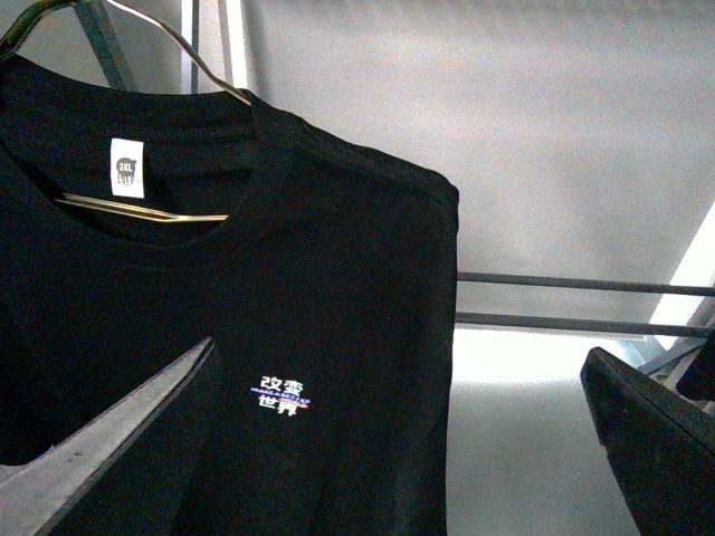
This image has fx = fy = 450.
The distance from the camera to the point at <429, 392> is 31.3 cm.
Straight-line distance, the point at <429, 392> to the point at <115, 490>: 26.7 cm.
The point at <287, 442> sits 34.4 cm from the camera.
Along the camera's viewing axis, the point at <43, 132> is 25.5 cm out.
